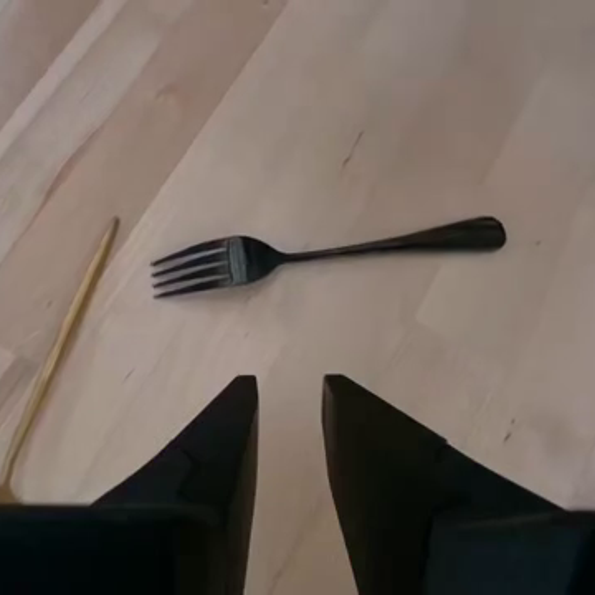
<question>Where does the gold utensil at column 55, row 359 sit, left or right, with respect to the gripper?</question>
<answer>Left.</answer>
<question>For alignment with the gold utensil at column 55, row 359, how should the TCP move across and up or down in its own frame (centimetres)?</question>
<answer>Left 10 centimetres, down 6 centimetres.</answer>
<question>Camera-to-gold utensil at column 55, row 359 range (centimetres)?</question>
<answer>25 centimetres.</answer>
